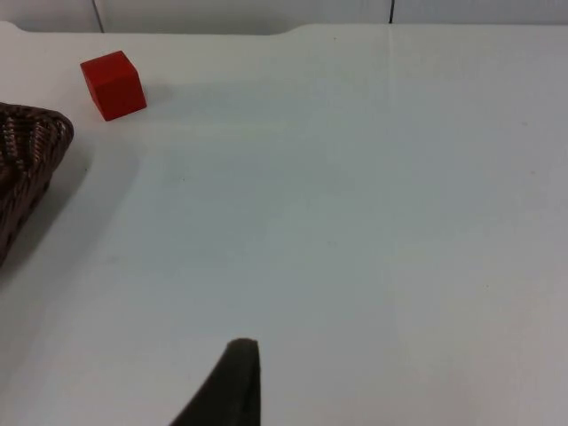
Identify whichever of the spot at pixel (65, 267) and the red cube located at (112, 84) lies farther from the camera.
the red cube located at (112, 84)
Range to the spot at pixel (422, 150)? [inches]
about 22.2 in
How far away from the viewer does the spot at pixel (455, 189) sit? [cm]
about 52.6 cm
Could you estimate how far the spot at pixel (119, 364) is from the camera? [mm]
about 417 mm
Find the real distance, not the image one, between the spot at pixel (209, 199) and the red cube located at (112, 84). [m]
about 0.174 m
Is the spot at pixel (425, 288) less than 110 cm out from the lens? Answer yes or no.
yes
